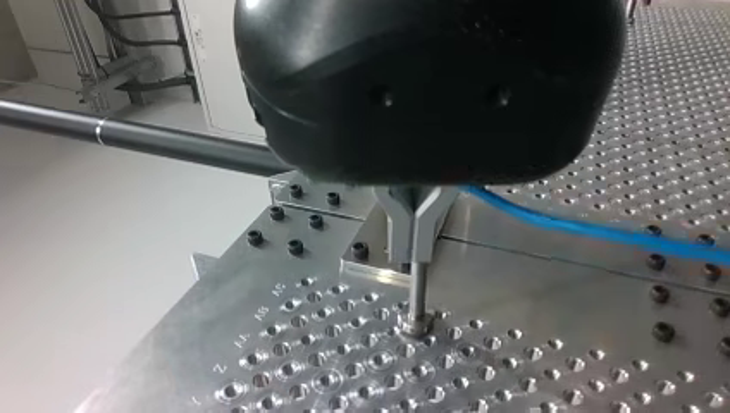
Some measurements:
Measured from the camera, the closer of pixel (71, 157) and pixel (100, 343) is pixel (100, 343).
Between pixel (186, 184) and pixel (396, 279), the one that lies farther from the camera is pixel (186, 184).
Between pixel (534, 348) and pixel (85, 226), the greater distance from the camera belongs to pixel (85, 226).
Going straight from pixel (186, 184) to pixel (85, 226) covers 32 cm.
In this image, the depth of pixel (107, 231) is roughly 153 cm.
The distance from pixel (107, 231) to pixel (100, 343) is 44 cm.
